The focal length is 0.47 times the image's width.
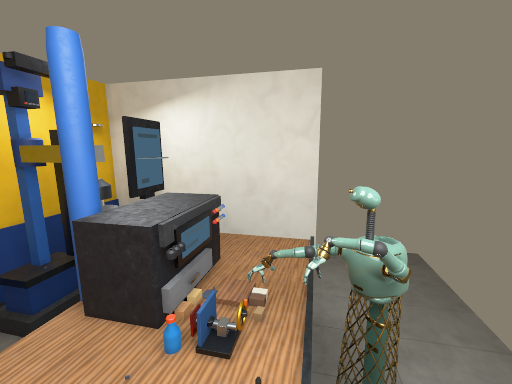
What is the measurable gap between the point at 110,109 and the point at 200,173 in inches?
79.24

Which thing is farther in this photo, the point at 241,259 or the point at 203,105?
the point at 203,105

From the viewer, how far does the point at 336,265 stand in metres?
4.065

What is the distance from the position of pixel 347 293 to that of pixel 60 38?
3.683 meters

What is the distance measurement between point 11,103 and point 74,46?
170.9cm

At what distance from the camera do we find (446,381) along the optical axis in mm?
2043

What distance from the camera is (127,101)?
4344mm

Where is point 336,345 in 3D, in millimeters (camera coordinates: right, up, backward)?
(778, -1483, -2421)

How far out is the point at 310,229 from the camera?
13.065ft

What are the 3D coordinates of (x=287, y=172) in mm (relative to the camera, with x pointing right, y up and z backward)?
(492, 305, -3913)

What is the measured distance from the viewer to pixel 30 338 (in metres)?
1.347

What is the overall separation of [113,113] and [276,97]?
292.0 cm

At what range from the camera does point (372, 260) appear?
127.6cm

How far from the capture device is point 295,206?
13.042 feet

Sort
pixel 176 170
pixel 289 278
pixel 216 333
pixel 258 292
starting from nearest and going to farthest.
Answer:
1. pixel 216 333
2. pixel 258 292
3. pixel 289 278
4. pixel 176 170

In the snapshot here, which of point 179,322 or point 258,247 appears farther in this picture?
point 258,247

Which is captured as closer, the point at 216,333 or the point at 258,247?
the point at 216,333

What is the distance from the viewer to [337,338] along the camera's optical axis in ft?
8.234

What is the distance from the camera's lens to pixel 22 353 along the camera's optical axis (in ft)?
4.097

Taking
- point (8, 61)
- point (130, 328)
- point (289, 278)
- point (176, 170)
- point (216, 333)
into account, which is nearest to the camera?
point (216, 333)

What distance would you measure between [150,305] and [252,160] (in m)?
2.900

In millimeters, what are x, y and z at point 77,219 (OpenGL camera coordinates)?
(-1035, -159, -1453)

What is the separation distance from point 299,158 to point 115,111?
333.4cm
